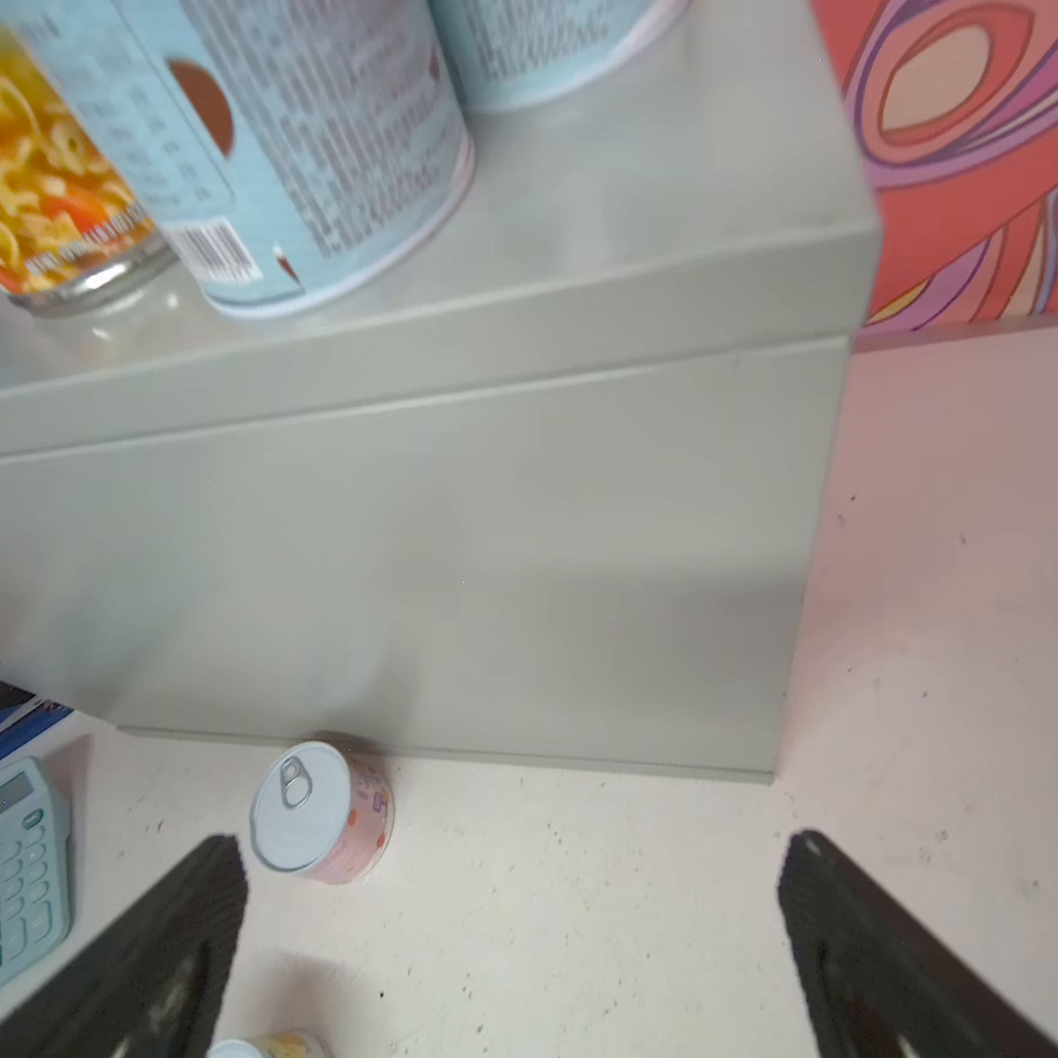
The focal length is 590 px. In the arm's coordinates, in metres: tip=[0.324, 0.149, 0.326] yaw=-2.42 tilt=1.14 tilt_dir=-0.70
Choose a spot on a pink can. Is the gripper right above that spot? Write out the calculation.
Pink can: at (325, 799)
Where the gripper would land: (672, 966)
Offset right in the picture ≈ -0.201 m
Offset up in the picture ≈ 0.085 m
Picture right, in the arm's axes = (cos(yaw), sin(yaw)) = (cos(-2.42), sin(-2.42)) = (-0.751, -0.661)
Picture up, in the arm's axes = (-sin(yaw), cos(yaw)) = (0.661, -0.751)
Move = offset right × picture right + offset up × picture up = -0.201 × (-0.751, -0.661) + 0.085 × (0.661, -0.751) = (0.207, 0.069) m
Target = tip + move = (0.324, 0.149) + (0.207, 0.069) = (0.531, 0.218) m
Distance to move = √(0.207² + 0.069²) = 0.218 m
Lined up (within 0.02 m)? 0.218 ≥ 0.02, so no
